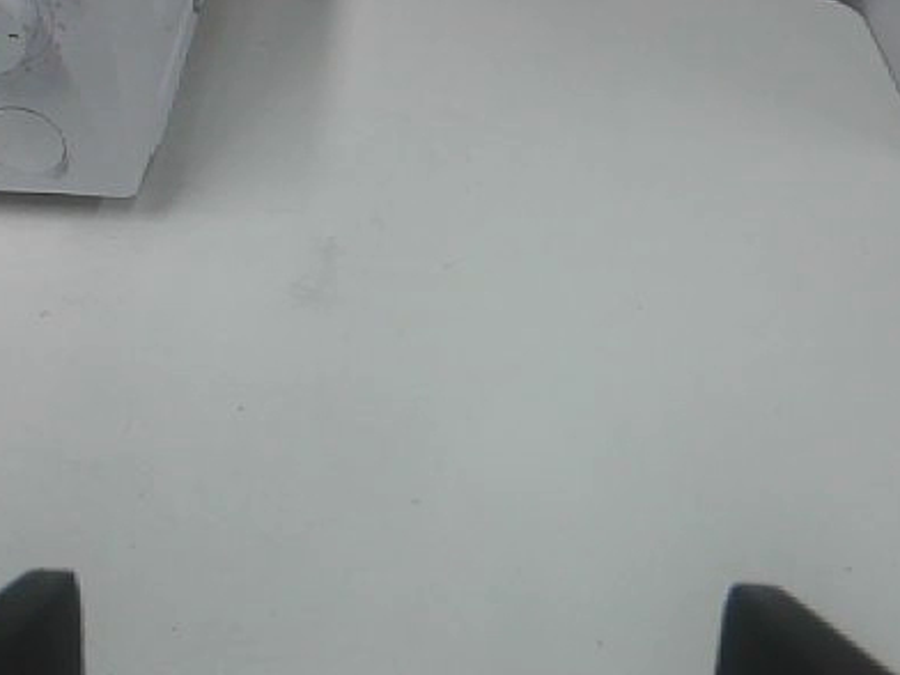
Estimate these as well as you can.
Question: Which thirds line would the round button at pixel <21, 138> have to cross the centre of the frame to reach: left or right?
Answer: Right.

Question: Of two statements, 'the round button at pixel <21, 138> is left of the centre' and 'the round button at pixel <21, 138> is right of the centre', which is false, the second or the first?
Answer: The second.

